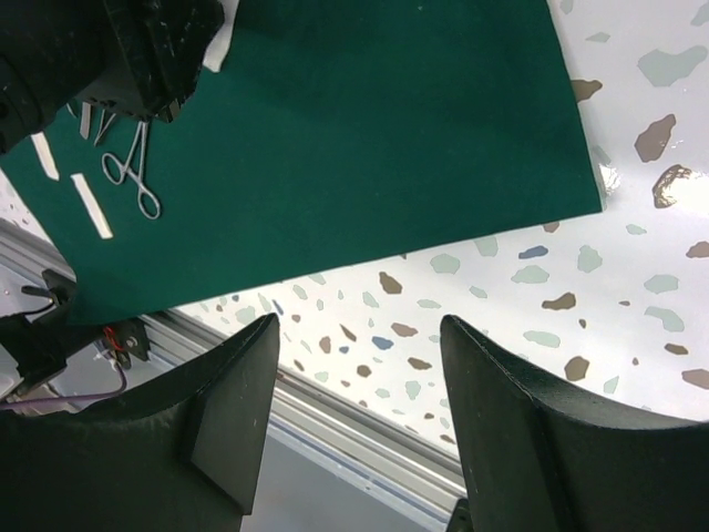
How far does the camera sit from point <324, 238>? 0.312 m
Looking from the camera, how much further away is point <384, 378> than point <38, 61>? 0.206 m
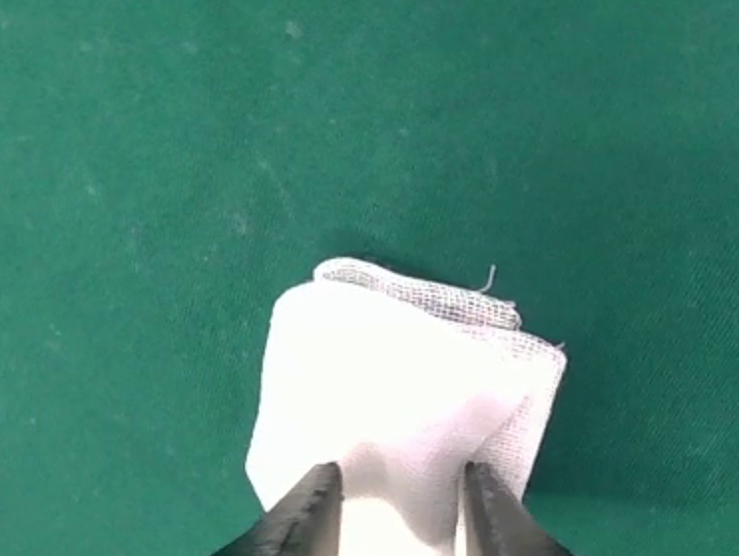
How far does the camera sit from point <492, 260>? 0.130 m
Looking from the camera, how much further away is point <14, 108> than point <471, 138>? 0.023 m
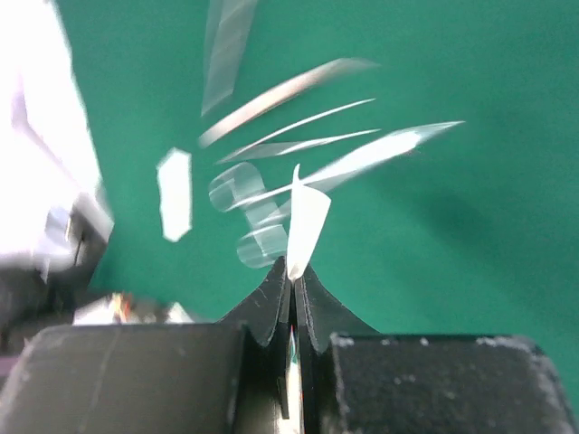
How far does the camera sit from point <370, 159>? 0.185 m
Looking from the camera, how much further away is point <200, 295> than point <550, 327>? 0.176 m
